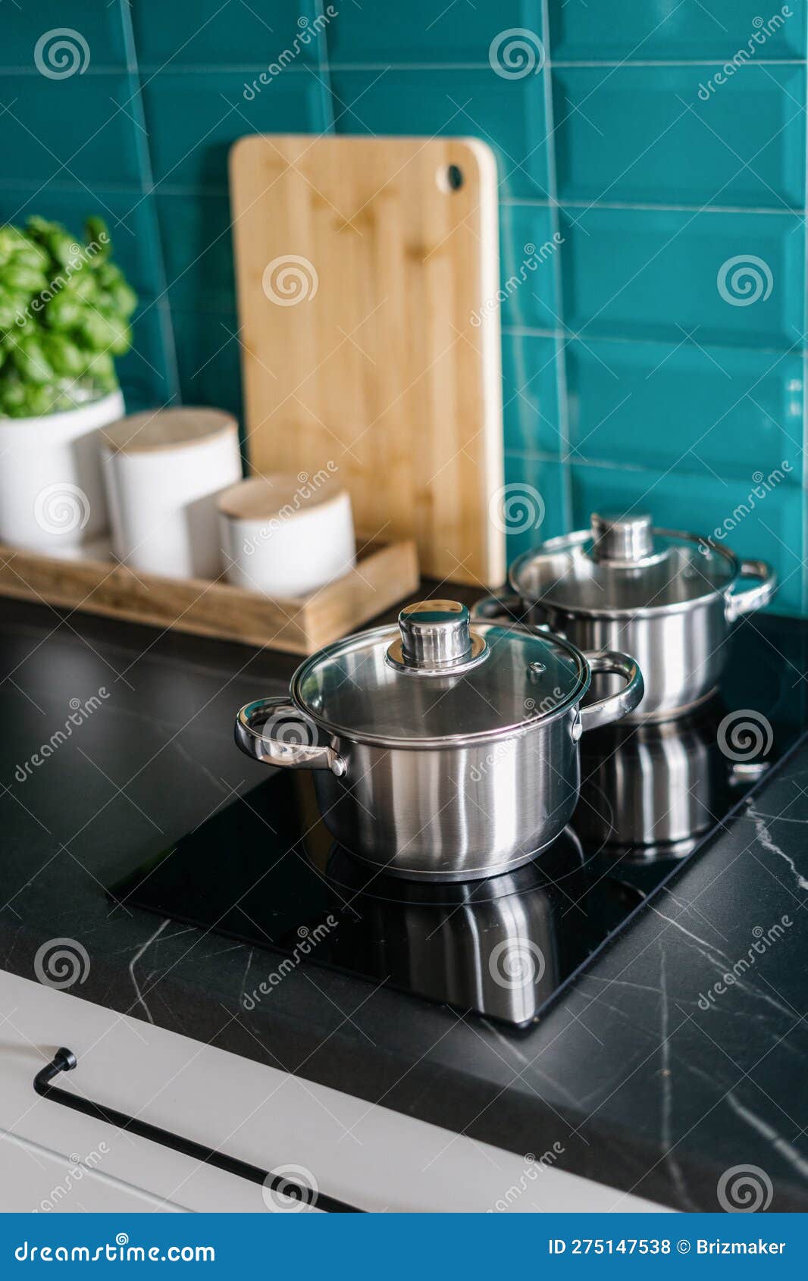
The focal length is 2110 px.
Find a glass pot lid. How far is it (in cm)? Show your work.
Position in the image: (438, 678)
Endpoints: (292, 688), (587, 670)
Size in pixels = sqrt((587 - 292)^2 + (688 - 670)^2) = 296 px
Actual size: about 17.5 cm
Depth = focal length * actual size / size in pixels = 2110 * 17.5 / 296 = 124.7 cm
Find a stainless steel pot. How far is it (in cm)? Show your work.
Position in the image: (440, 739)
Endpoints: (247, 751), (635, 705)
Size in pixels = sqrt((635 - 247)^2 + (751 - 705)^2) = 391 px
Actual size: about 22.8 cm
Depth = focal length * actual size / size in pixels = 2110 * 22.8 / 391 = 123.0 cm
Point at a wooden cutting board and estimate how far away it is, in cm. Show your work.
Position in the image: (377, 330)
Endpoints: (327, 139), (438, 577)
Size in pixels = sqrt((438 - 327)^2 + (577 - 139)^2) = 452 px
Actual size: about 35.2 cm
Depth = focal length * actual size / size in pixels = 2110 * 35.2 / 452 = 164.3 cm
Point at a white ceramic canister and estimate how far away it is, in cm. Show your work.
Position in the image: (169, 488)
Endpoints: (163, 573), (176, 408)
Size in pixels = sqrt((176 - 163)^2 + (573 - 408)^2) = 166 px
Actual size: about 12.9 cm
Depth = focal length * actual size / size in pixels = 2110 * 12.9 / 166 = 164.0 cm
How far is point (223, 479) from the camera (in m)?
1.667
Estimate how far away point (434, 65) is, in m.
1.551
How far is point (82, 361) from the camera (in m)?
1.689
